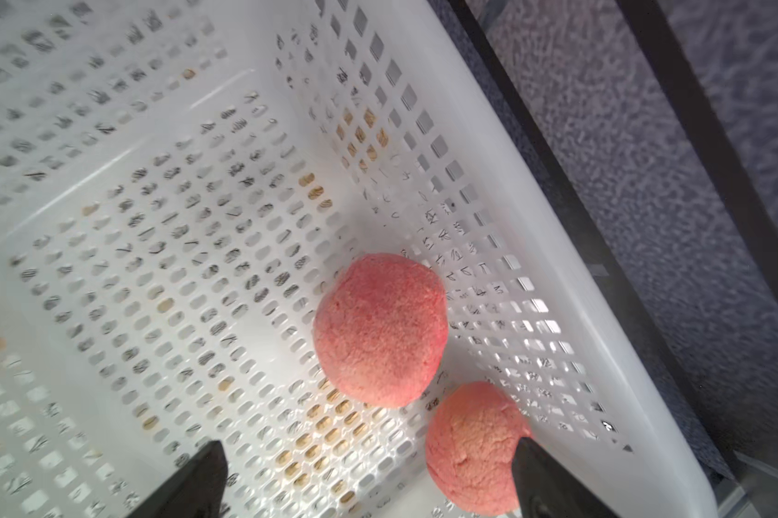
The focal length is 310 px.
The distance from the fingertips to the white basket located at x=79, y=99 is 209 mm.
